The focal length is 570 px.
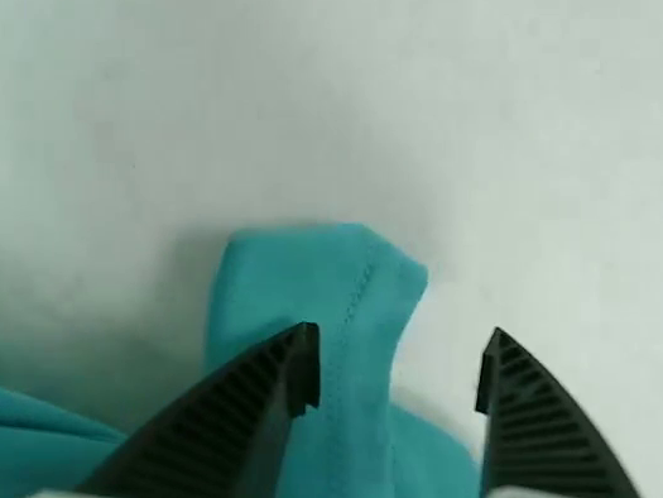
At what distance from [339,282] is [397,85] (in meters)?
0.054

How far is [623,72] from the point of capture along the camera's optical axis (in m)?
0.148

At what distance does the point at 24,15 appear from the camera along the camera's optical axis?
152mm

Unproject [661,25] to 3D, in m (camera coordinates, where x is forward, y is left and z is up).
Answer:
(0.147, -0.086, 0.058)

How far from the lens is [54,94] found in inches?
6.01

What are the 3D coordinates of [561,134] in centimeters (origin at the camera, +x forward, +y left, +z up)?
(14.9, -6.0, 3.0)

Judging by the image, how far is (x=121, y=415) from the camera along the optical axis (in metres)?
0.155

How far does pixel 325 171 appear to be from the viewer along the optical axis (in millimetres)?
151

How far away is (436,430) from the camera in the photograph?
0.479ft

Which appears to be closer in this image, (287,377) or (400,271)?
(287,377)

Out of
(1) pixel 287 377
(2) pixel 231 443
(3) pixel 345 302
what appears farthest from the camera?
(3) pixel 345 302

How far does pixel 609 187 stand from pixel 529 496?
0.099 metres

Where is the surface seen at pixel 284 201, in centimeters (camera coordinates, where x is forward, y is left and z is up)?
(15.2, 1.2, 1.3)

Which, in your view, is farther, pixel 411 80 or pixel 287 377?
pixel 411 80

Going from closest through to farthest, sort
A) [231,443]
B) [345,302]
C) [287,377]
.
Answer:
[231,443] → [287,377] → [345,302]

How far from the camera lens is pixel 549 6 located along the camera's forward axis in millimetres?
149

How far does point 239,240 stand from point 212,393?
0.170 ft

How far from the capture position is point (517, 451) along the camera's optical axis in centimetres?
8.8

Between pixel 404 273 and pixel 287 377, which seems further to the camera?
pixel 404 273

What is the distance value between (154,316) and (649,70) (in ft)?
0.477

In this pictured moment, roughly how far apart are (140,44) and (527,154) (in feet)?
0.344

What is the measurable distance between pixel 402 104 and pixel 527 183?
0.039 m

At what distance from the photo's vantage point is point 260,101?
0.496 ft
